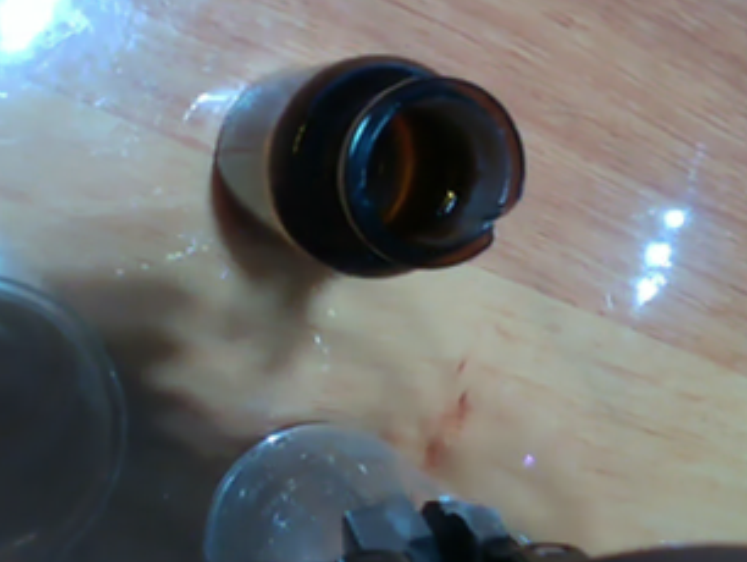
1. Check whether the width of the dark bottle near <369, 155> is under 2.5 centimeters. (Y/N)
N.
